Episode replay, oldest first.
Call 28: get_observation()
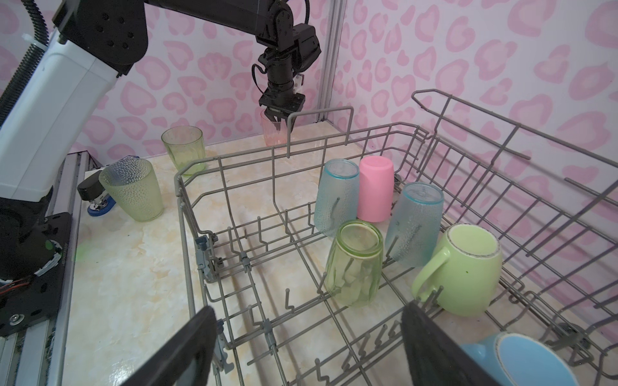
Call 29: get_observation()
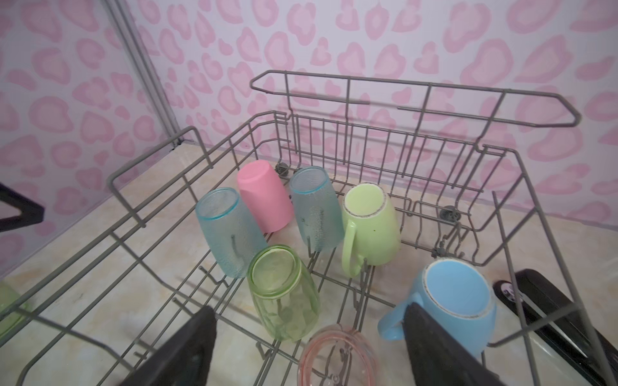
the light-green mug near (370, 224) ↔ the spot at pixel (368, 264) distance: 8 cm
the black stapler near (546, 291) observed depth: 29 cm
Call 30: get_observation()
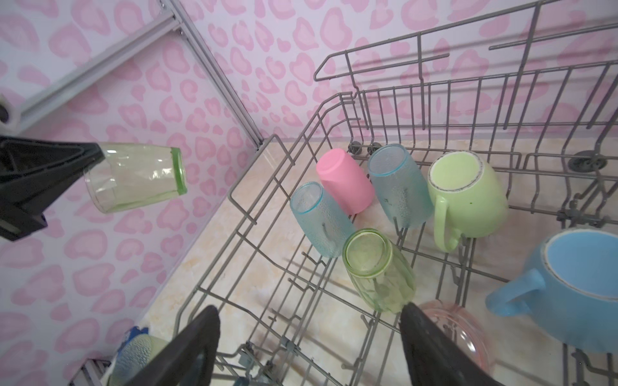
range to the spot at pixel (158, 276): 62 cm
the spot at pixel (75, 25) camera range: 44 cm
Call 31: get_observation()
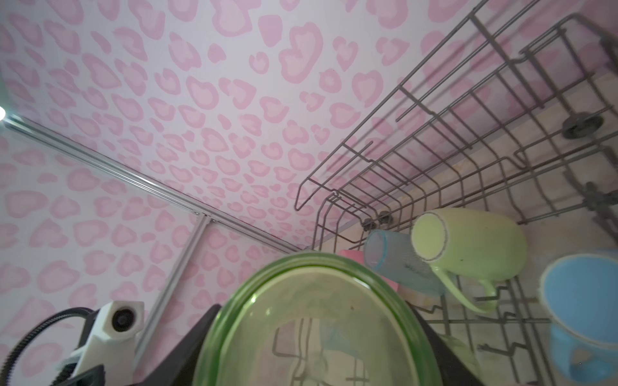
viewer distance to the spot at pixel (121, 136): 61 cm
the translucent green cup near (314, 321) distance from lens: 8 cm
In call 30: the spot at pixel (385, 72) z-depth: 47 cm
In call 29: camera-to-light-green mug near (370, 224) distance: 27 cm
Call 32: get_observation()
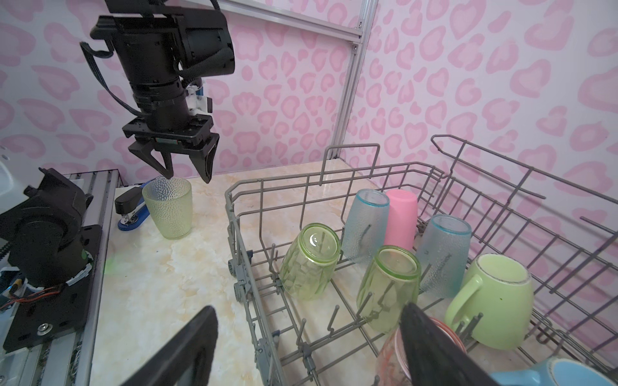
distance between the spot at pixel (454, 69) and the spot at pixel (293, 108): 47 cm
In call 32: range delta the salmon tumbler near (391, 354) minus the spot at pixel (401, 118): -45 cm
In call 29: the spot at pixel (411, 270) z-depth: 37 cm
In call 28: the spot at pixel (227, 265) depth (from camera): 38 cm
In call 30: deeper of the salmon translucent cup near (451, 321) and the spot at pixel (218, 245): The spot at pixel (218, 245)
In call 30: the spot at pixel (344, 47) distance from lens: 47 cm
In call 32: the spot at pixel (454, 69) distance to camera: 54 cm
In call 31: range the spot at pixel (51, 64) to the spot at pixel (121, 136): 18 cm
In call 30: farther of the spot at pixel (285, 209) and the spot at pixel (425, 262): The spot at pixel (285, 209)
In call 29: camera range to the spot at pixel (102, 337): 32 cm
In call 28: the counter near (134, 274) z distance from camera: 35 cm
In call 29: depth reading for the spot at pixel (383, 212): 27 cm
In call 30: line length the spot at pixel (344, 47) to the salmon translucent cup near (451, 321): 49 cm
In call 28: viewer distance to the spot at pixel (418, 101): 55 cm
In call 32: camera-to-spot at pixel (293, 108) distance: 76 cm
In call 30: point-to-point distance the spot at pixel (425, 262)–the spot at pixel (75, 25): 79 cm
